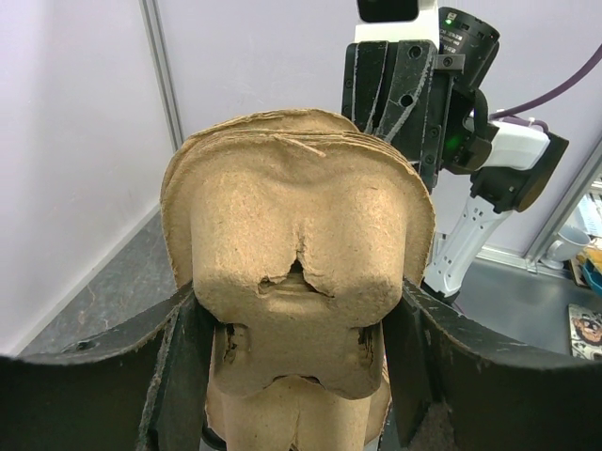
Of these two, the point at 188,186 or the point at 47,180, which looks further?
the point at 47,180

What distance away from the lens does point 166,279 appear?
0.867 m

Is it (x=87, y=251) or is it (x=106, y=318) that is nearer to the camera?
(x=106, y=318)

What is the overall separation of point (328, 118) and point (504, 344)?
95 millimetres

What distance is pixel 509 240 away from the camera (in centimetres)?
94.9

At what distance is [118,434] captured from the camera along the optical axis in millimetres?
65

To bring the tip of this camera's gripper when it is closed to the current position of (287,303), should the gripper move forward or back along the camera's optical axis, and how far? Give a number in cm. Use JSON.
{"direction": "back", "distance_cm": 3.7}

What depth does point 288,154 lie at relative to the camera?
0.123m

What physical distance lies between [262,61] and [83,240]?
1.937ft

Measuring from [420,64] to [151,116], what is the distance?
0.905 m

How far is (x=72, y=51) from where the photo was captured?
0.712 meters

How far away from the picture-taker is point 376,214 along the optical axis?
11.5 centimetres

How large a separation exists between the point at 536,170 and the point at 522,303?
1.614 ft

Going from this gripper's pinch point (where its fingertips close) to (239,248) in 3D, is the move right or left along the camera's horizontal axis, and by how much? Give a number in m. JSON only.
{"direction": "left", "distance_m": 0.018}

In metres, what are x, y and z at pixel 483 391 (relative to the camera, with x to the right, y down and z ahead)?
(0.029, 0.027, 0.060)

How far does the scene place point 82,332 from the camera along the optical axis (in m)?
0.759

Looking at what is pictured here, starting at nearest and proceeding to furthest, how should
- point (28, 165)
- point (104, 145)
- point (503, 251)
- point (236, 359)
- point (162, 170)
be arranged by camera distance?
point (236, 359) → point (28, 165) → point (104, 145) → point (503, 251) → point (162, 170)

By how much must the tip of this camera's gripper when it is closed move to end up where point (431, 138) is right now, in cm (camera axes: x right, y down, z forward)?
(8.6, -7.8, 9.8)

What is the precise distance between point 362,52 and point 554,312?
0.862 metres

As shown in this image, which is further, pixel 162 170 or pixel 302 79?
pixel 162 170

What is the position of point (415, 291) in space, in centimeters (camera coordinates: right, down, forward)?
(3.3, 2.0, 11.3)

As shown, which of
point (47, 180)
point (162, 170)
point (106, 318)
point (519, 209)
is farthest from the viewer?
point (162, 170)

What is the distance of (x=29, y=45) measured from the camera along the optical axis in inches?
24.96

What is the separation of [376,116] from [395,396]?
17.2cm

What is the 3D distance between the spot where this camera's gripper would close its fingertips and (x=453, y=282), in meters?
0.594

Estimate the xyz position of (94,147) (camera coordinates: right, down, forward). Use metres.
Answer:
(-0.474, -0.176, 0.817)

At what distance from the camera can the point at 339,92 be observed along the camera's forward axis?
2.786 feet
